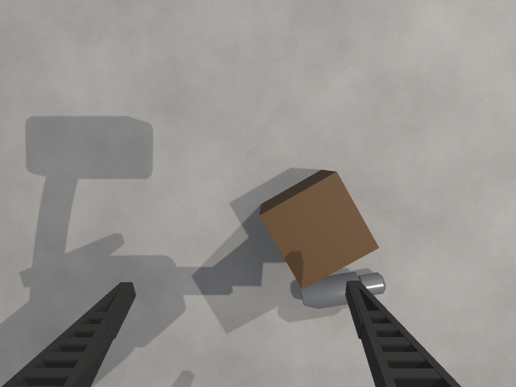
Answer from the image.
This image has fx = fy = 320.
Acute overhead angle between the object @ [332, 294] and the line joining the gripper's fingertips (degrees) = 9
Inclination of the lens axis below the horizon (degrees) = 84
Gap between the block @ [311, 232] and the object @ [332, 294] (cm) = 1.1
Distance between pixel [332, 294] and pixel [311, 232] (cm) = 4.8
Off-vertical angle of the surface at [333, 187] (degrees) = 90
